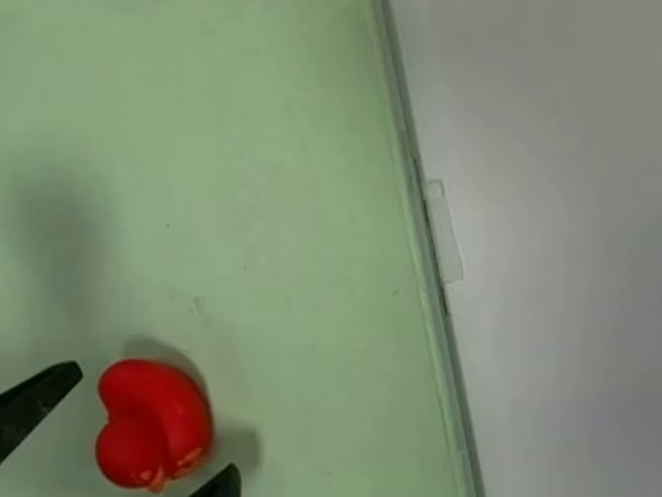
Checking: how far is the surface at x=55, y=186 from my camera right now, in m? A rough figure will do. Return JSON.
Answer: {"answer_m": 0.39}
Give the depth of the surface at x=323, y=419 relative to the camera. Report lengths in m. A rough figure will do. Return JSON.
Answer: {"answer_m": 0.31}
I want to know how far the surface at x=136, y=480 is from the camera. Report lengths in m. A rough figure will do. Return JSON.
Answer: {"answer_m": 0.32}
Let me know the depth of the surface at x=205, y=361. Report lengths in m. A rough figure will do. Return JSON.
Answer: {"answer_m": 0.34}
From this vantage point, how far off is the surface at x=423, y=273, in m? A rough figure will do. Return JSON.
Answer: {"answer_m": 0.28}
